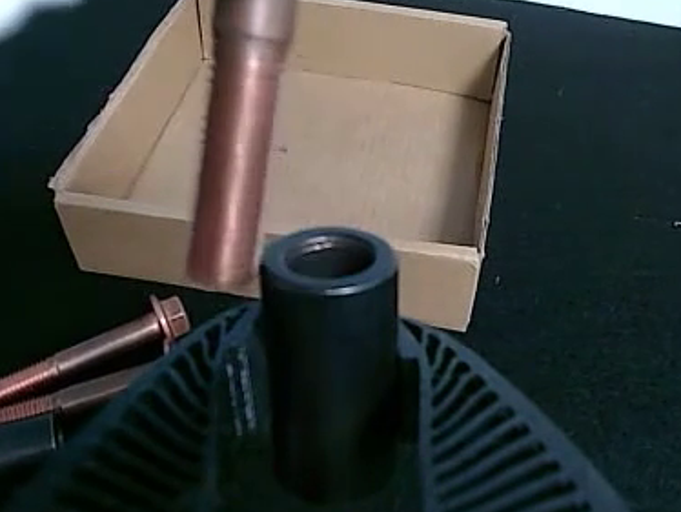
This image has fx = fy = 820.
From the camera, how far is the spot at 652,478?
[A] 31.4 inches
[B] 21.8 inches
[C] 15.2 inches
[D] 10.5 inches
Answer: [D] 10.5 inches
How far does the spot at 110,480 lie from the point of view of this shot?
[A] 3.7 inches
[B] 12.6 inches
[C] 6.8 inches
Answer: [A] 3.7 inches
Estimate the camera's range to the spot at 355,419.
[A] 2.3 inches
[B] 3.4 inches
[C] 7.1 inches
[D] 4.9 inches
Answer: [D] 4.9 inches
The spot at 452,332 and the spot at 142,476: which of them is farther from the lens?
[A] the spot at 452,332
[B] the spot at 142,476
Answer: [A] the spot at 452,332
